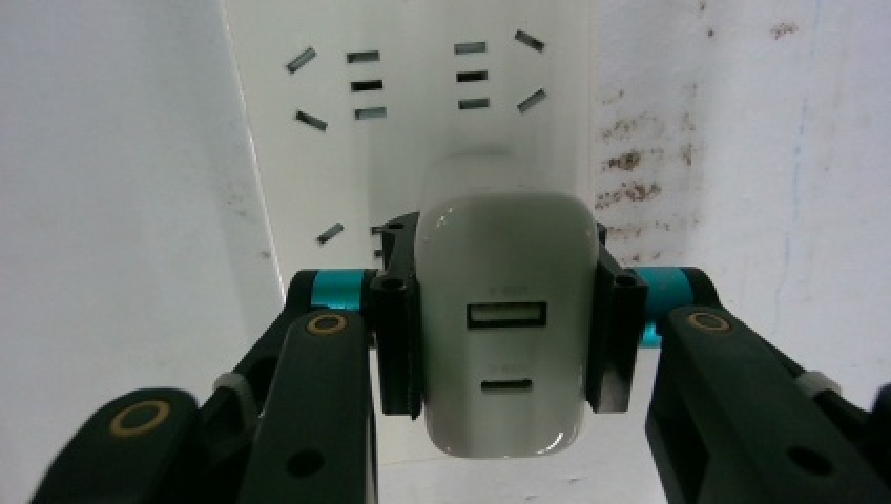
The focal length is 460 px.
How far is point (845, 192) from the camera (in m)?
0.157
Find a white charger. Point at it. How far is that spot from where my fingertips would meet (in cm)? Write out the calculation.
Where the fingertips would meet: at (480, 278), depth ≈ 11.2 cm
White charger: at (505, 238), depth ≈ 7.7 cm
Forward = object depth - fingertip depth = 7.7 - 11.2 = -3.5 cm
Right of the fingertips ≈ 0.1 cm
Down from the fingertips ≈ -0.9 cm
Total distance = √(forward² + right² + down²) = √((-3.5)² + 0.1² + (-0.9)²) = 3.6 cm
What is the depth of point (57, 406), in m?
0.158
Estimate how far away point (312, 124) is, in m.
0.110
